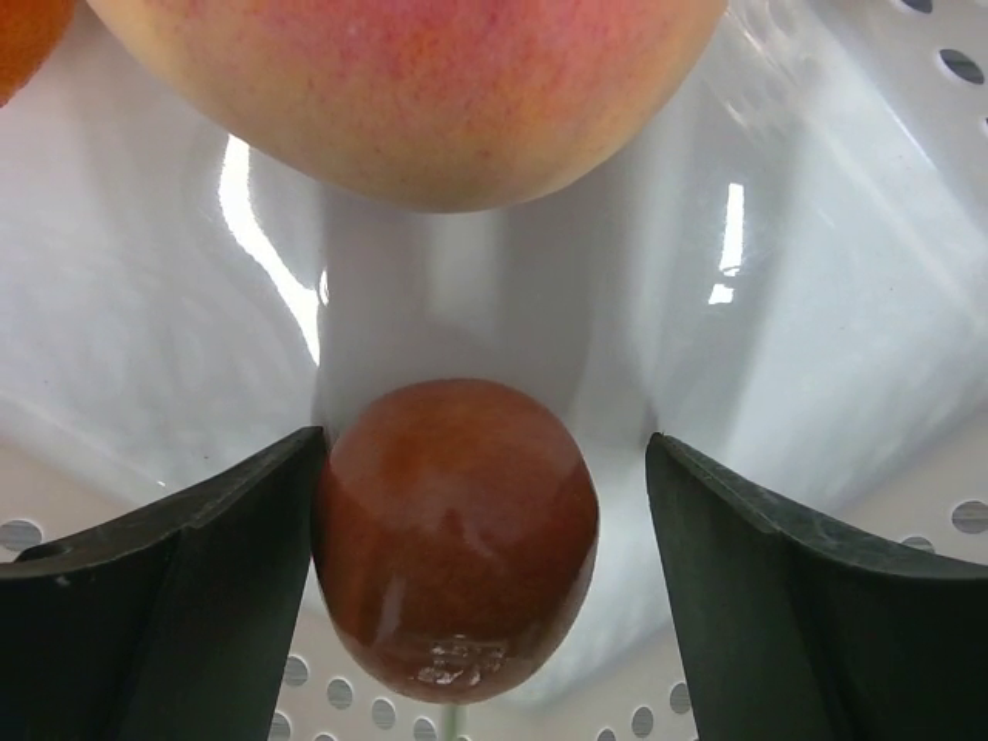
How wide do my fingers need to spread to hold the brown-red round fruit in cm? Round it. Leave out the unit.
6
